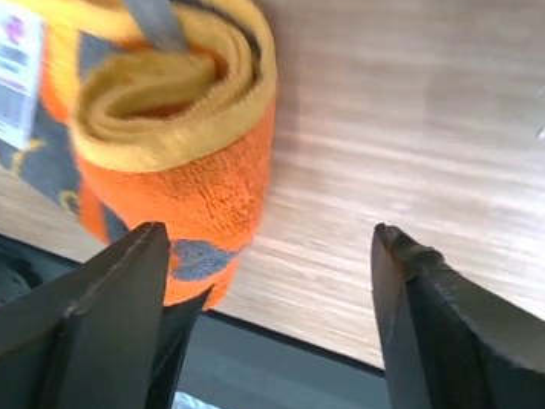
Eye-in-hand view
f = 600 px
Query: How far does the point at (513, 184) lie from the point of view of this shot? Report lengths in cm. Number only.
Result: 17.1
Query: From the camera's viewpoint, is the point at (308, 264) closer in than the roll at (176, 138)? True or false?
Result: false
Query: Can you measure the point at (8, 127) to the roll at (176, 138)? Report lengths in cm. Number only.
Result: 14.5
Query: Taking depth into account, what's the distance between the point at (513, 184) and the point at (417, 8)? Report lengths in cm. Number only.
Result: 6.0
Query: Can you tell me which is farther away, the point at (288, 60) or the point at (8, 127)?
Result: point at (8, 127)
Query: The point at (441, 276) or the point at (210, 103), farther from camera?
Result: point at (210, 103)
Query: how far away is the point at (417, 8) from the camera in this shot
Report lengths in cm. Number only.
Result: 14.7
